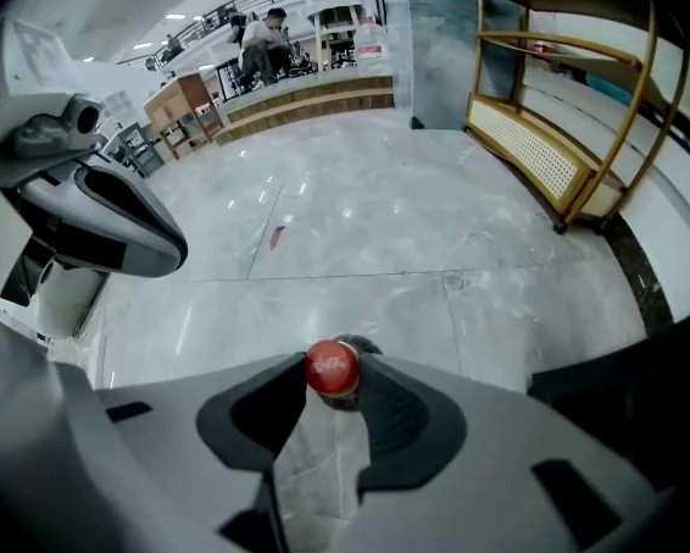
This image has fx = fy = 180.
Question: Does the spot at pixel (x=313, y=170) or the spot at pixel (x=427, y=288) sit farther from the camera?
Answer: the spot at pixel (x=313, y=170)

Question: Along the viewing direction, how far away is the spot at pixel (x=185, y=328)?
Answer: 34.1 cm

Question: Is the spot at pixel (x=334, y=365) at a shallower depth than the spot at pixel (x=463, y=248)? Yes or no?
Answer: yes

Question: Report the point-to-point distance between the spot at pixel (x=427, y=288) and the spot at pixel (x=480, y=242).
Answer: 18.4 cm

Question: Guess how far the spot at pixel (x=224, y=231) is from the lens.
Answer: 49.4 cm

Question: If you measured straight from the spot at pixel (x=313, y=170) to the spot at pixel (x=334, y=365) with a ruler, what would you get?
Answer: 66.9 cm

